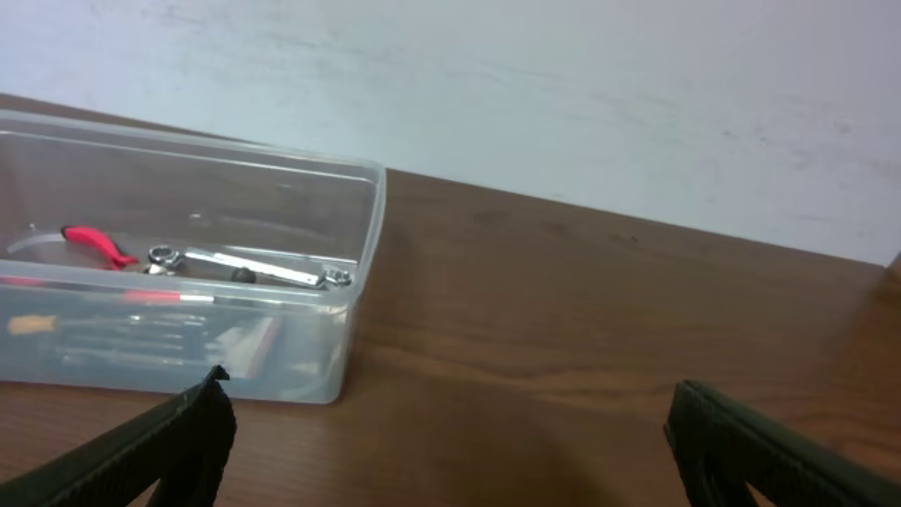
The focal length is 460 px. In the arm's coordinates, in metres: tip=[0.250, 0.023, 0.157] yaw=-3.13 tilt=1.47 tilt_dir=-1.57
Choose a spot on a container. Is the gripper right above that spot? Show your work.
Container: pixel (107, 328)
Where the gripper would land: below the image
Offset right in the image ≈ -0.170 m
Offset up in the image ≈ 0.121 m
Image right, in the arm's axes = (cos(yaw), sin(yaw)) = (cos(-3.13), sin(-3.13)) = (-1.000, -0.012)
Image up, in the arm's axes = (-sin(yaw), cos(yaw)) = (0.012, -1.000)
Move = offset right * image right + offset up * image up = -0.170 * (-1.000, -0.012) + 0.121 * (0.012, -1.000) = (0.171, -0.119) m
Target = tip + move = (0.250, 0.023) + (0.171, -0.119) = (0.421, -0.096) m
Distance to move = sqrt(0.171^2 + (-0.119)^2) = 0.208 m
Lined up (within 0.02 m)? 0.208 >= 0.02, so no
